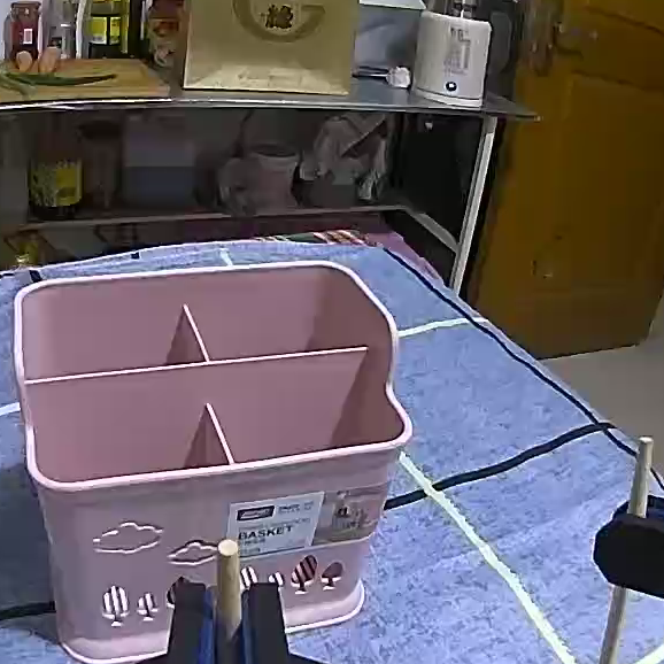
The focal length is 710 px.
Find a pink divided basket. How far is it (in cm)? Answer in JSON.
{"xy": [192, 408], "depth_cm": 28.3}
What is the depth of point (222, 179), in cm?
152.5
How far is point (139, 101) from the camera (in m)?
1.04
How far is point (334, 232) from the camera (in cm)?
150.6
